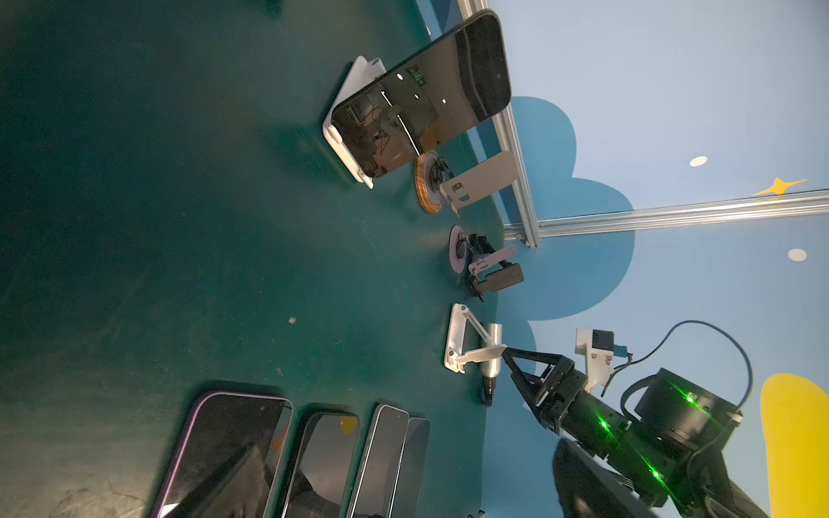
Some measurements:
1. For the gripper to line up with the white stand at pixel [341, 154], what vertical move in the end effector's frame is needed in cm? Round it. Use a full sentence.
Aligning the fingers with the white stand at pixel [341, 154], as seen in the wrist camera, takes a vertical move of 7 cm up.
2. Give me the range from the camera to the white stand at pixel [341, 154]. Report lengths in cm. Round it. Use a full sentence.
The range from the camera to the white stand at pixel [341, 154] is 28 cm.
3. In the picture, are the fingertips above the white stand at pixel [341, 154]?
No.
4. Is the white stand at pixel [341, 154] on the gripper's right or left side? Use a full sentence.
To line up with the white stand at pixel [341, 154], the gripper must shift left.
